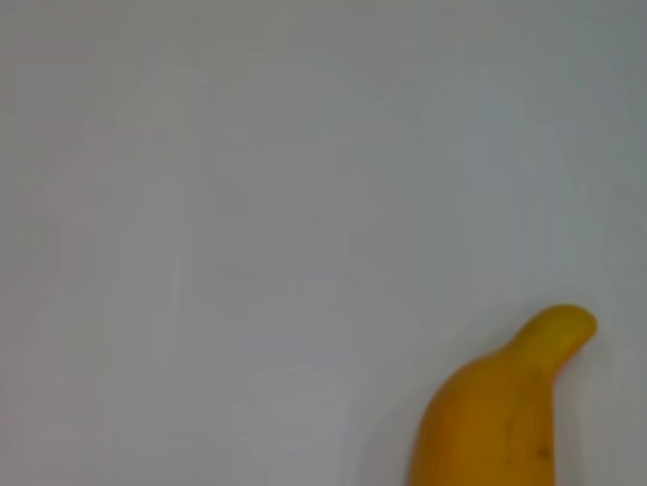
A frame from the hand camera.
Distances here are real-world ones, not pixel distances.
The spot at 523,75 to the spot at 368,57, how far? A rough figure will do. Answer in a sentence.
I get 62 mm.
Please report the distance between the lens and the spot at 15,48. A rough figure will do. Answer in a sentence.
Its depth is about 307 mm.
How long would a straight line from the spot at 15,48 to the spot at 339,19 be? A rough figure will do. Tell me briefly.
Around 134 mm, point to point.
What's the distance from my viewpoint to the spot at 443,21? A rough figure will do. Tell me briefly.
Somewhere near 306 mm.
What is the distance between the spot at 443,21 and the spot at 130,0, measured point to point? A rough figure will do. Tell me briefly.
Around 133 mm, point to point.
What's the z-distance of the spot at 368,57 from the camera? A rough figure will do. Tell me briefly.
296 mm or so.
